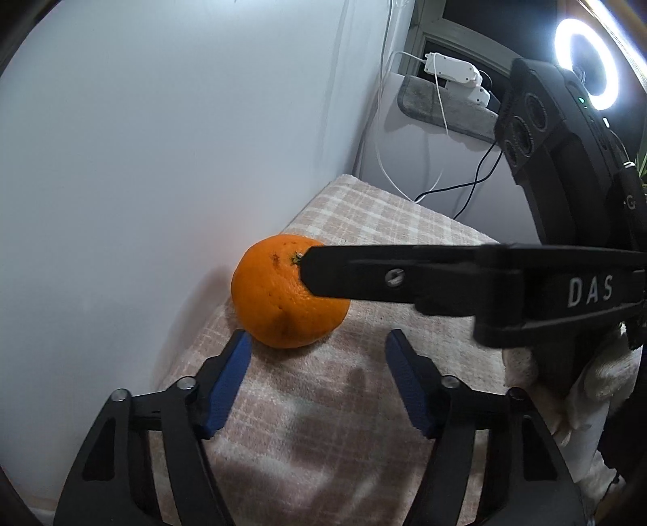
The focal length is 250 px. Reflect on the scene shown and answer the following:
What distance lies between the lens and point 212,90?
80 millimetres

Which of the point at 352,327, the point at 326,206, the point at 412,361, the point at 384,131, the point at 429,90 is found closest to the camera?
the point at 412,361

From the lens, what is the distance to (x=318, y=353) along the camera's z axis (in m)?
0.149

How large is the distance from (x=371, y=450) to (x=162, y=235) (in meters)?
0.149

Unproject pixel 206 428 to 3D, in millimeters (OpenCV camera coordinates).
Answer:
(-35, 49, 60)

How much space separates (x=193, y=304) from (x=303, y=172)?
164 millimetres

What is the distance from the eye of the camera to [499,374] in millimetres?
151

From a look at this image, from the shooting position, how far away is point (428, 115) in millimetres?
368

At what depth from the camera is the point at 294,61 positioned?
122 mm

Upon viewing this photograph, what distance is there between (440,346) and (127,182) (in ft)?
0.684

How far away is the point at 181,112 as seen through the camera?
7.2 cm

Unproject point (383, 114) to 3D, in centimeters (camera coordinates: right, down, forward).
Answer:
(12.7, -30.2, 40.8)

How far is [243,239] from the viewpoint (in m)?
0.169

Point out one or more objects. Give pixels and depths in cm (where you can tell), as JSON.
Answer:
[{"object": "glaring ring light", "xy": [587, 65]}, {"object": "cloth", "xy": [324, 405], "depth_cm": 12.4}]

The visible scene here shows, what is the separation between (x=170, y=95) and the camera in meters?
0.062

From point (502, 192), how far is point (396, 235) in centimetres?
35.2

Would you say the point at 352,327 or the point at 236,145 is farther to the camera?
the point at 352,327
